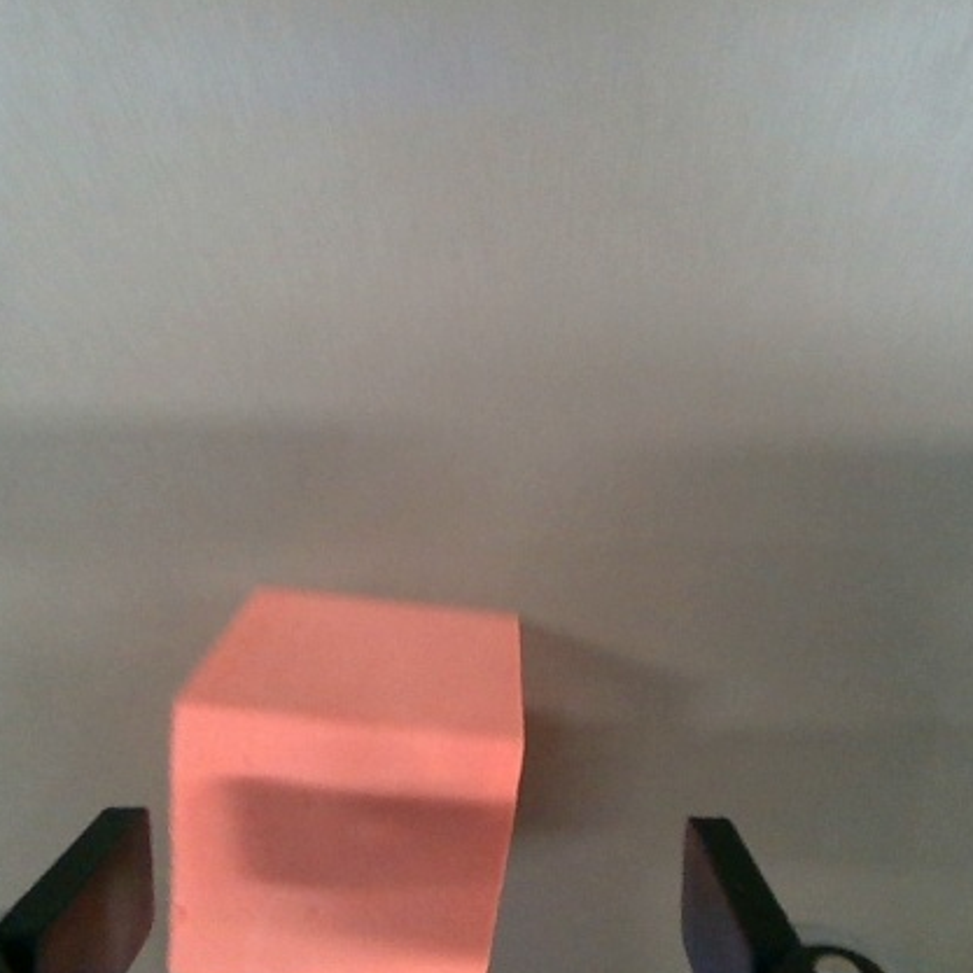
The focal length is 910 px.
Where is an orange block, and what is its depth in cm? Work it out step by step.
Position in the image: (346, 792)
Opposite edges: (172, 779), (515, 817)
Apparent size = √((515 − 172)² + (817 − 779)²) = 345 px
Real size ≈ 5.9 cm
Depth = focal length × real size / apparent size = 910 × 5.9 / 345 = 15.6 cm
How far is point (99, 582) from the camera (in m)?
0.209
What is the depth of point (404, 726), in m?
0.153
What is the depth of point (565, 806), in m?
0.218
